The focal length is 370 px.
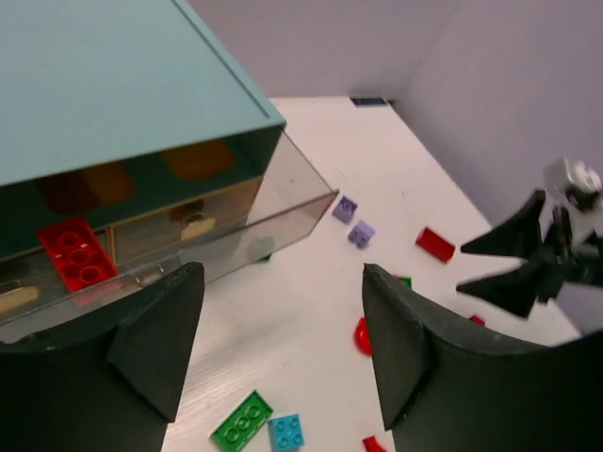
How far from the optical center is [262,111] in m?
0.338

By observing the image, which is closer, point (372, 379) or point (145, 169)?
point (145, 169)

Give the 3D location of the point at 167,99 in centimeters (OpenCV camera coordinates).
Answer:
(-10.6, -10.8, 30.6)

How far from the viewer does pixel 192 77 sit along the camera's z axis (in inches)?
13.14

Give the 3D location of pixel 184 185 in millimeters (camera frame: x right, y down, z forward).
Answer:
(-106, -43, 356)

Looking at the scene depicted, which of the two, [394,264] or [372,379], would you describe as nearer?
[372,379]

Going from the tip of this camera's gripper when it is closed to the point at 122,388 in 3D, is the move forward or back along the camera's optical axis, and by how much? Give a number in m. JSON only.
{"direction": "back", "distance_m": 0.068}

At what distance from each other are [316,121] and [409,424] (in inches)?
28.70

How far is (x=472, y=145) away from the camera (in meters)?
0.826

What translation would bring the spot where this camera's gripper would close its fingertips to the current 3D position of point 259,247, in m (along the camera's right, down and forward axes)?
(-0.024, -0.002, 0.162)

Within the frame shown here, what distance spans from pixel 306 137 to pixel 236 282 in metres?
0.354

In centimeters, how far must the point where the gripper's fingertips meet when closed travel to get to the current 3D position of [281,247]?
19.6

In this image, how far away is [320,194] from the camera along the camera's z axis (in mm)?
332

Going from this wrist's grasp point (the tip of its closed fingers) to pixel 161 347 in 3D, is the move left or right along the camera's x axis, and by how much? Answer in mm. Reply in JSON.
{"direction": "left", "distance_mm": 32}

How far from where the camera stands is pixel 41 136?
24.5 cm

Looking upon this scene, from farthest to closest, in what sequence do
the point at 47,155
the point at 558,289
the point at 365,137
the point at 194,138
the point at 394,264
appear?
the point at 365,137 → the point at 394,264 → the point at 558,289 → the point at 194,138 → the point at 47,155

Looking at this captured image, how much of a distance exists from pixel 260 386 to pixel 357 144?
1.719 ft

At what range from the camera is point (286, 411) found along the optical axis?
422mm

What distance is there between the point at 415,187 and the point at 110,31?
59.5 centimetres

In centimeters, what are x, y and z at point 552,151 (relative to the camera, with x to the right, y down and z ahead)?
(49.2, -15.0, 69.7)

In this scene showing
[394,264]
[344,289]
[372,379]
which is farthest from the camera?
[394,264]

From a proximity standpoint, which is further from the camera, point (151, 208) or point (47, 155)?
point (151, 208)

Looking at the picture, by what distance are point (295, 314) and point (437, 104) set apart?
654 millimetres

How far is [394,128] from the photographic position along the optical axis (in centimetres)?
85.4

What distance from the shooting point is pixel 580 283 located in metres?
0.386

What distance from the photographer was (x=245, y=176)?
0.388 meters

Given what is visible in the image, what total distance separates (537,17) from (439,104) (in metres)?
0.241
